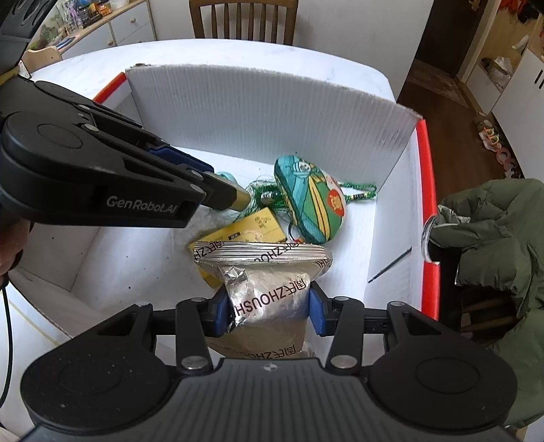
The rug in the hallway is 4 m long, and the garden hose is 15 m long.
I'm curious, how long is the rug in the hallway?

The rug in the hallway is 4 m long.

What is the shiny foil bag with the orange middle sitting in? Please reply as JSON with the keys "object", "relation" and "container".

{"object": "shiny foil bag", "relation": "in", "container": "white box"}

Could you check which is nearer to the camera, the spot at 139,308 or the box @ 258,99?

The closer one is the spot at 139,308.

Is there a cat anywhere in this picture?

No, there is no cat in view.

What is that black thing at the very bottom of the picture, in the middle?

It is a black game controller.

